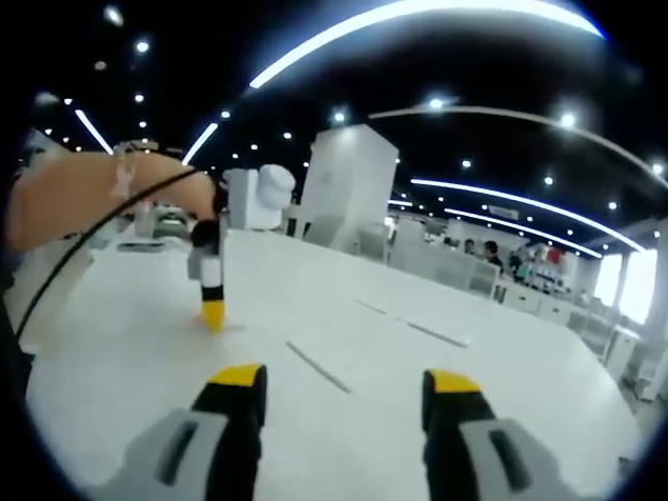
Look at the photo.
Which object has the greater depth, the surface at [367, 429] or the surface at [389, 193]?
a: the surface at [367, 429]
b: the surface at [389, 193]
b: the surface at [389, 193]
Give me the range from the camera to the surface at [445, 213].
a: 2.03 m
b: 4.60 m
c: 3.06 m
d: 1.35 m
b: 4.60 m
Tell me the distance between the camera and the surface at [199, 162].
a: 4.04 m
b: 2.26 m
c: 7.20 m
a: 4.04 m
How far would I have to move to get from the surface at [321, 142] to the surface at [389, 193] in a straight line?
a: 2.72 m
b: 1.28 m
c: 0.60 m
b: 1.28 m
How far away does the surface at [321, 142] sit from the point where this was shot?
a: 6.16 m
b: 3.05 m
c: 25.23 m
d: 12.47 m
b: 3.05 m
